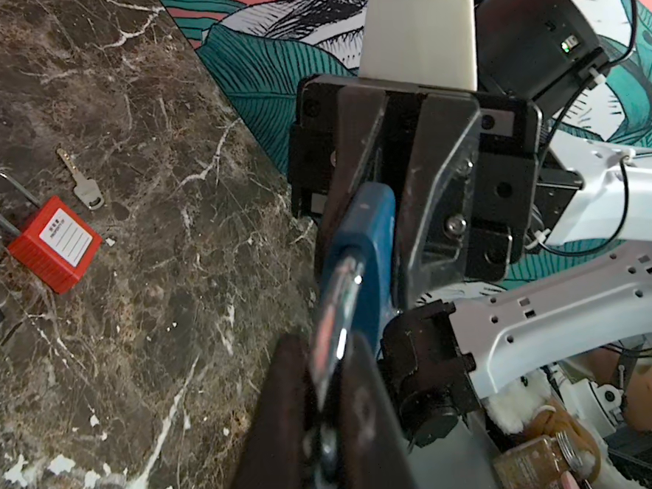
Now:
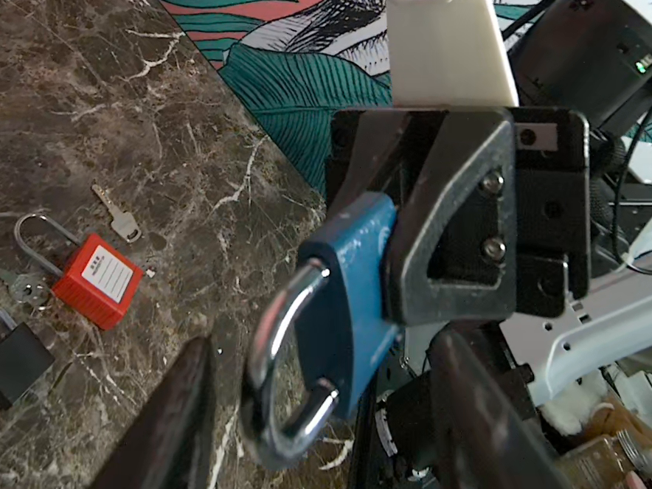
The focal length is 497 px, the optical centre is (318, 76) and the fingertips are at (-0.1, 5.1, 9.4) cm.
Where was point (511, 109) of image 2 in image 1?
[475, 95]
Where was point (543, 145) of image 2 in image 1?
[499, 131]
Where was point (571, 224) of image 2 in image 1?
[518, 204]
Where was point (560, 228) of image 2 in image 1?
[508, 206]
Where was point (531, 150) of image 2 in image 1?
[488, 134]
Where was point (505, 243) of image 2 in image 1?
[465, 219]
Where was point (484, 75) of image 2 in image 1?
[456, 61]
